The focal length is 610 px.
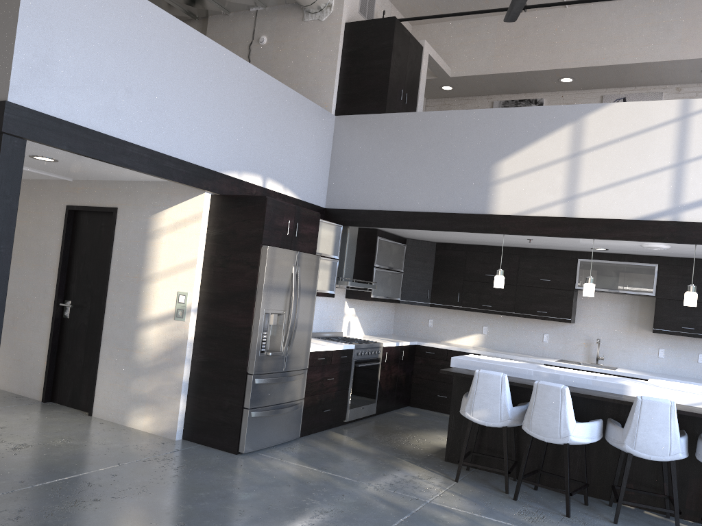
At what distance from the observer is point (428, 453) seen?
5839mm

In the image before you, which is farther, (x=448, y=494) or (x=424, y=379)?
(x=424, y=379)

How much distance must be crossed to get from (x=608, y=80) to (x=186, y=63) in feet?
18.7

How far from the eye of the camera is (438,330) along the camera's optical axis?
8.78m

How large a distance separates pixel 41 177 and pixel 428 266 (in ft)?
16.1

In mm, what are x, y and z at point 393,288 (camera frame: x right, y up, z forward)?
(565, -219, 8149)

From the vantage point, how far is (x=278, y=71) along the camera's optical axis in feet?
24.8

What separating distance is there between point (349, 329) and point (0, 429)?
4.11 metres

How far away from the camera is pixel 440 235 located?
7692 mm

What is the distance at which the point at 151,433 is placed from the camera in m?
5.43

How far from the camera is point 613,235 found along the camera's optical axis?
5585 millimetres

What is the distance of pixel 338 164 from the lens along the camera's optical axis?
7.08 m

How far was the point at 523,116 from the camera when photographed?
6.10 metres

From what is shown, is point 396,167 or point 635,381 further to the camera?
point 396,167

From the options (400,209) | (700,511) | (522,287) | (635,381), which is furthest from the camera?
(522,287)

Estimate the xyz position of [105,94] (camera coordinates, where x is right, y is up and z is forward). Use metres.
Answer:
(-1.76, 1.28, 4.37)

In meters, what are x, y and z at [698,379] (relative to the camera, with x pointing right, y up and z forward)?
(4.09, -1.26, 7.16)

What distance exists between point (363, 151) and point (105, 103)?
3.20 m

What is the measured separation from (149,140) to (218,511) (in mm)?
2802

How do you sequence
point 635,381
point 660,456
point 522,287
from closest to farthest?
point 660,456 < point 635,381 < point 522,287

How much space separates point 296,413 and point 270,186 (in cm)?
226

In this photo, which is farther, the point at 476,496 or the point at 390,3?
the point at 390,3

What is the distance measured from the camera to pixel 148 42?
467 centimetres
